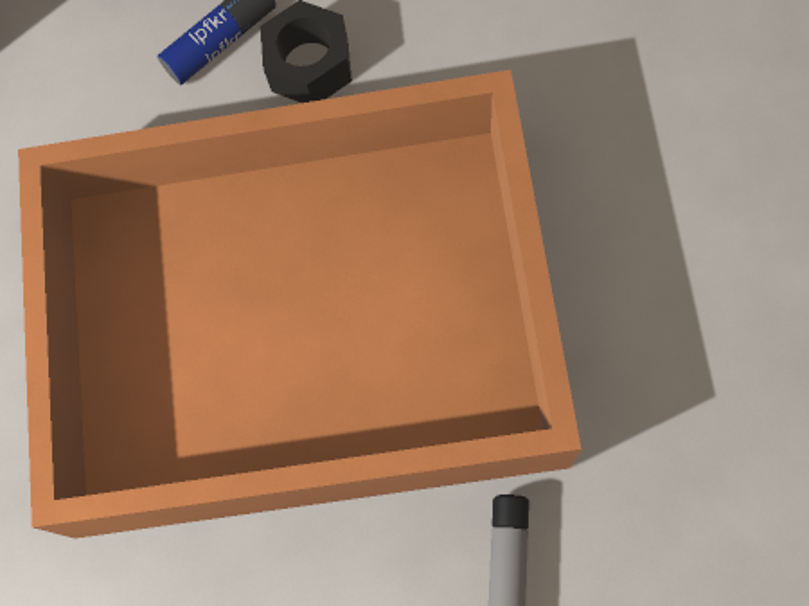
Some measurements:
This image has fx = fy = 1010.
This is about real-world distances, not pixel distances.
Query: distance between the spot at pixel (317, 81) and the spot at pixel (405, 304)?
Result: roughly 9 cm
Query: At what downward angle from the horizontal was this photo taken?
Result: roughly 71°
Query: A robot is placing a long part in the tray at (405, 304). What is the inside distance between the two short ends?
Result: roughly 16 cm
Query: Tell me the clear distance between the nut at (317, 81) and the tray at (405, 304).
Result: roughly 2 cm
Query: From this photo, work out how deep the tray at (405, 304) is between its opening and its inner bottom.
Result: roughly 3 cm
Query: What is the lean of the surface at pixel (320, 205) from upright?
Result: roughly 90°
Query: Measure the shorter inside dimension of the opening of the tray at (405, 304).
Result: roughly 12 cm
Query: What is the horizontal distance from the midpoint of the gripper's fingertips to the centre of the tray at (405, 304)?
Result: roughly 12 cm
